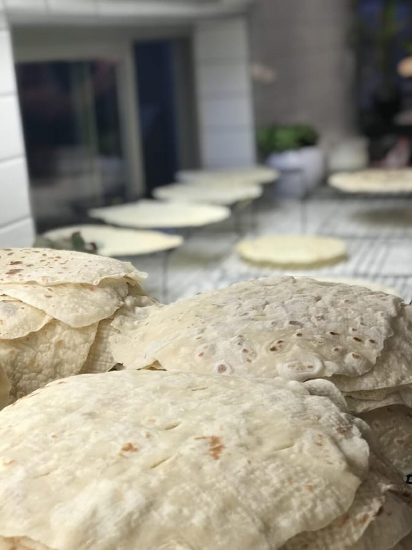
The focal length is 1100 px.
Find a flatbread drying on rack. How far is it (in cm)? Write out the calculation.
Pixel: (161, 214)
Endpoints: (88, 213), (229, 214)
Size in the image = sqrt((229 - 88)^2 + (214 - 213)^2) = 141 px
Real size ≈ 27.8 cm
Distance from the camera = focal length * real size / size in the image = 1100 * 27.8 / 141 = 216.9 cm
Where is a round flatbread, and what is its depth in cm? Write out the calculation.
Pixel: (262, 329)
Endpoints: (110, 340), (392, 323)
Size in the image = sqrt((392 - 110)^2 + (340 - 323)^2) = 283 px
Real size ≈ 31.9 cm
Distance from the camera = focal length * real size / size in the image = 1100 * 31.9 / 283 = 124.0 cm
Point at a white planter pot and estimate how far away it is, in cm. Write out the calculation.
Pixel: (300, 169)
Endpoints: (276, 185), (323, 157)
Size in the image = sqrt((323 - 276)^2 + (185 - 157)^2) = 55 px
Real size ≈ 14.2 cm
Distance from the camera = focal length * real size / size in the image = 1100 * 14.2 / 55 = 284.0 cm
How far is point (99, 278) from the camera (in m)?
1.283
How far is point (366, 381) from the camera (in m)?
1.209
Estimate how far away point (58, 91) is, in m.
2.155
